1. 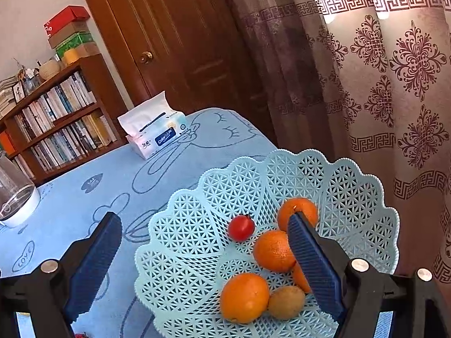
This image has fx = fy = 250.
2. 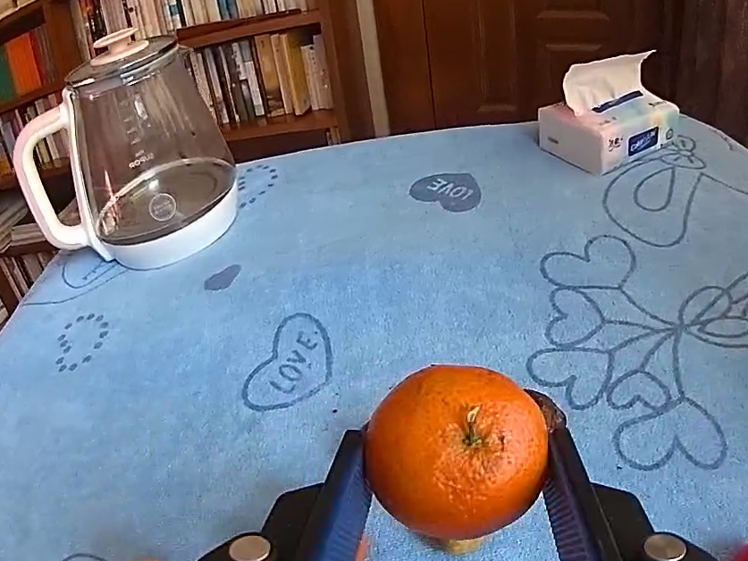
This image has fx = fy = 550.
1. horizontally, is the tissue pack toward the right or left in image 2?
right
